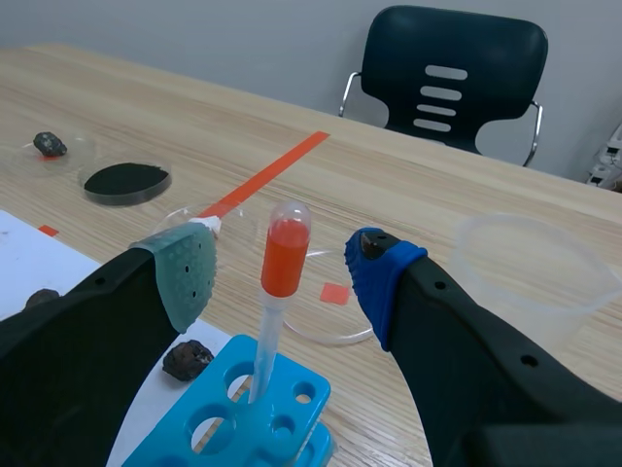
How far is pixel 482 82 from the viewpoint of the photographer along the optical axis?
977 millimetres

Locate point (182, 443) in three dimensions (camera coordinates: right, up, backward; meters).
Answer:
(-0.049, -0.077, -0.137)

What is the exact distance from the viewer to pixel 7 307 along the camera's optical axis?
26.2 centimetres

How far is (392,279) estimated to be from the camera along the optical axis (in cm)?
8.1

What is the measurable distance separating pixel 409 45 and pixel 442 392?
1074mm

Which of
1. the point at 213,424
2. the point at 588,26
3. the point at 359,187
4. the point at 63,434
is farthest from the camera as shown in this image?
the point at 588,26

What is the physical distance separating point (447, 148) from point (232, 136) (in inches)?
11.09

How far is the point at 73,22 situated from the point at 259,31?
1.594 ft

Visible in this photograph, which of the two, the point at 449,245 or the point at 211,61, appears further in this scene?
the point at 211,61

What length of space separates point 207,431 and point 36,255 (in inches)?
8.33

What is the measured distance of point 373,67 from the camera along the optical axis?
1025mm

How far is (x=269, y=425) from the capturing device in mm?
144

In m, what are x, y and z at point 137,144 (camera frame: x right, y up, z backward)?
(-0.218, 0.106, -0.459)

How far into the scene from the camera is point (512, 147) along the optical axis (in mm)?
1426

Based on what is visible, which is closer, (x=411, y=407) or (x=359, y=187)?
(x=411, y=407)

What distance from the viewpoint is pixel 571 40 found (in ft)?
3.850

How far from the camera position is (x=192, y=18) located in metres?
1.019
